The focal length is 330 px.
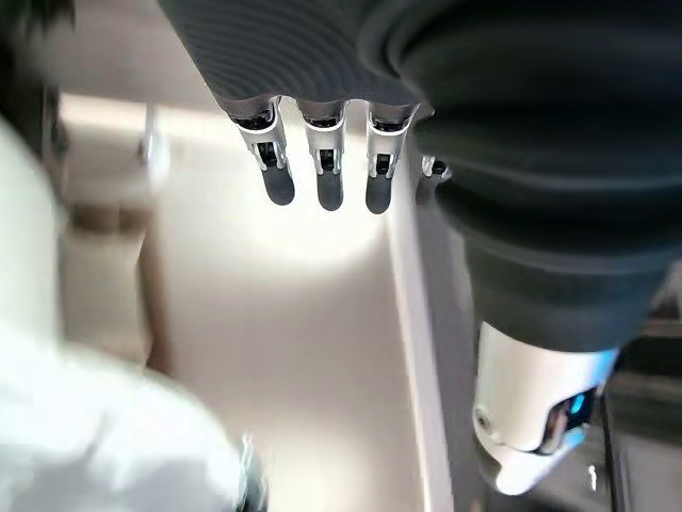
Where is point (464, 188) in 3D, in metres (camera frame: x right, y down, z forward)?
(0.024, -0.018, 0.068)

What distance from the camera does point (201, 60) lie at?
0.086 meters

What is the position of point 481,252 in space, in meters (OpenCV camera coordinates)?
(0.028, -0.005, 0.071)

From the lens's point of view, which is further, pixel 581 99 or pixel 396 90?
pixel 396 90

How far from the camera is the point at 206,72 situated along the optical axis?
0.089 metres

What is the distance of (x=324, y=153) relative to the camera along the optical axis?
0.548ft

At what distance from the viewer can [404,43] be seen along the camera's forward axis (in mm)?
58

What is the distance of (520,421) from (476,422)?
0.016m

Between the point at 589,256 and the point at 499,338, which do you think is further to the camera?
the point at 499,338

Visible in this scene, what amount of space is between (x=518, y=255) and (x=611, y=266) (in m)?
0.014

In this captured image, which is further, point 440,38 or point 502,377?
point 502,377

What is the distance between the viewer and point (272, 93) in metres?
0.092

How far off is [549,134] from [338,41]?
48 millimetres

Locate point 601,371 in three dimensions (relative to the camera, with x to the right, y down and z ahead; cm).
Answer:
(5.7, 2.2, 7.6)

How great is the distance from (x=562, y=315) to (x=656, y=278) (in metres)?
0.016

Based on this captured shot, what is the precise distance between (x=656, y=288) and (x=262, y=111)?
0.396 feet

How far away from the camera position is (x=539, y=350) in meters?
0.075

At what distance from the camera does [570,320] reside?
68 mm

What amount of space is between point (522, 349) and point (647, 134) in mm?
48

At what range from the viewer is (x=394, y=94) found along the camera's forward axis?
8.8 cm

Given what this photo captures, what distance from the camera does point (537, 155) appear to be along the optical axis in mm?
51
